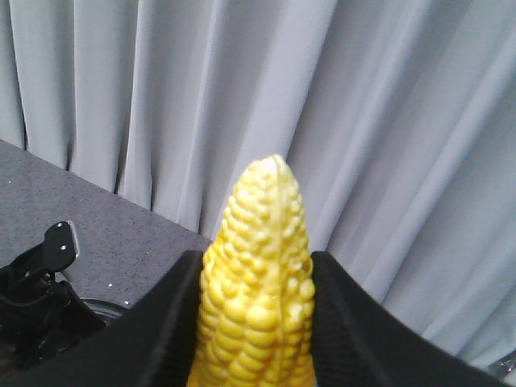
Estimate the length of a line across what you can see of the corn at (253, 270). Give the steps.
True size ≈ 2.9 cm
Opposite edges: (202, 270), (311, 270)
Size in the image = 311 - 202 = 109 px
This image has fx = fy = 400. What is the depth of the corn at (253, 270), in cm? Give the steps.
Distance from the camera = focal length × true size / size in the image = 400 × 2.9 / 109 = 10.6 cm
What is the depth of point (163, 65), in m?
0.678
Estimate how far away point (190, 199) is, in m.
0.770
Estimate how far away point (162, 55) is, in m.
0.666
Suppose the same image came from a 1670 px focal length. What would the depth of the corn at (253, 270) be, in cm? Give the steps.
Distance from the camera = focal length × true size / size in the image = 1670 × 2.9 / 109 = 44.4 cm
